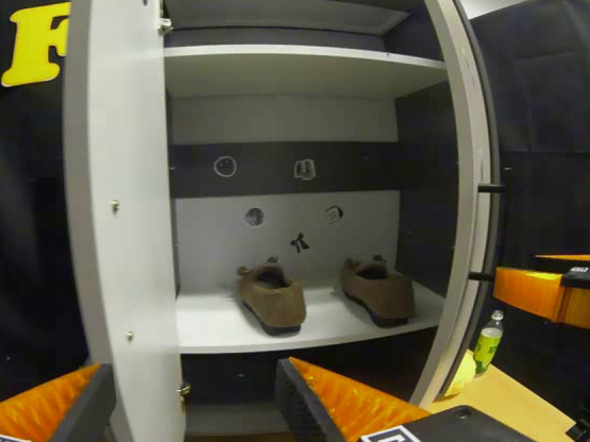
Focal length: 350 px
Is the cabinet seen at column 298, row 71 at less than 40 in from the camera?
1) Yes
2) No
1)
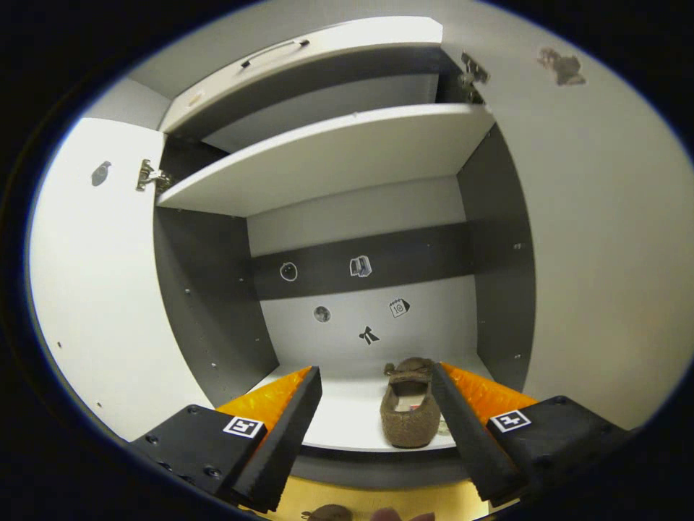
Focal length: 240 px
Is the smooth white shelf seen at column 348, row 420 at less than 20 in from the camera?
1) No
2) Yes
2)
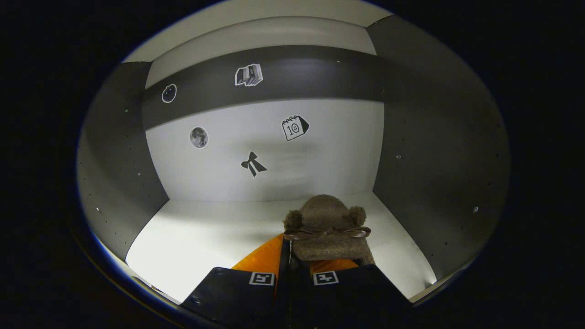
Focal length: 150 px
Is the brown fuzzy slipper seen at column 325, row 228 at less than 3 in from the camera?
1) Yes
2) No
2)
